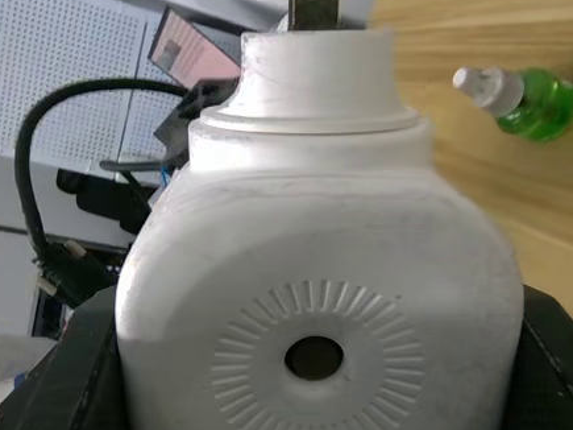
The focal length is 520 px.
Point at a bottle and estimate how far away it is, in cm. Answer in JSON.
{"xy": [534, 104], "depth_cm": 32.4}
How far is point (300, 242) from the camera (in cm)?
6.6
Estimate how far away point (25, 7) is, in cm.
118.2
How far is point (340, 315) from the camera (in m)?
0.070
